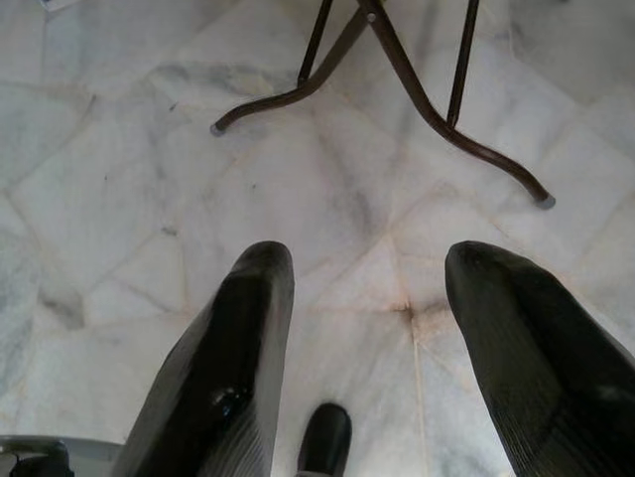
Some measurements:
Query: Give the 3D distance separating pixel [90, 83] and pixel [180, 38]. Give it in metres.
Result: Straight line: 0.225 meters.
Query: Give the 3D distance separating pixel [629, 302] and pixel [140, 77]. Give it in metres.
Result: Straight line: 1.035 meters.
Query: Give the 3D distance separating pixel [284, 40] and pixel [317, 372]. Give it in metres.
Result: Straight line: 0.691 meters.
Query: What's the depth to pixel [284, 40] (metres)?
Result: About 0.880 meters.
